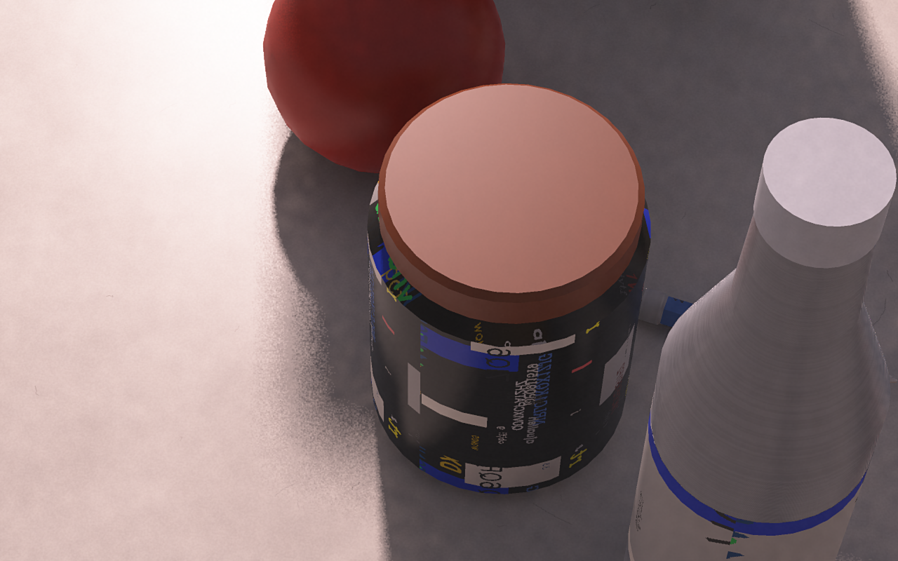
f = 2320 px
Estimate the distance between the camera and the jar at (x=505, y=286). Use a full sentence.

Seen from the camera, the jar at (x=505, y=286) lies at a depth of 639 mm.

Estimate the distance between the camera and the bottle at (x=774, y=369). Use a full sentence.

Seen from the camera, the bottle at (x=774, y=369) lies at a depth of 562 mm.

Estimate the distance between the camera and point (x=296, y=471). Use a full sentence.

Seen from the camera, point (x=296, y=471) lies at a depth of 738 mm.

